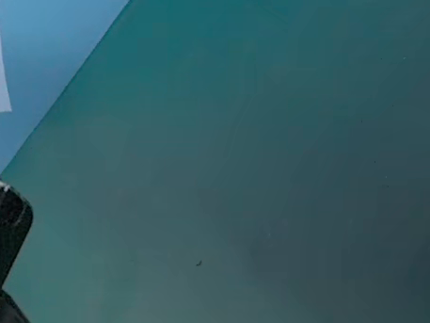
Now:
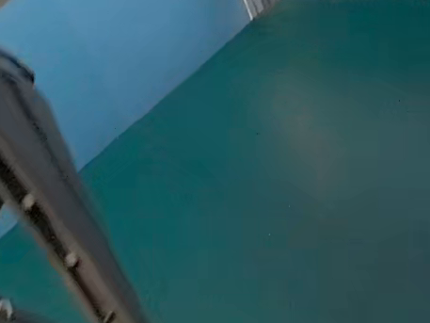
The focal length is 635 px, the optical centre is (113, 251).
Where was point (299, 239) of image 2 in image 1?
out of view
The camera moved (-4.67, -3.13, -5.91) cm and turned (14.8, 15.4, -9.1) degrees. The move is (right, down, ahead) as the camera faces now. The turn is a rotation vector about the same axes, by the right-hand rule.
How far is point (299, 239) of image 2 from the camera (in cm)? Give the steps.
In image 1: out of view, so can't triangulate
Depth by eye ≈ 46.4 cm
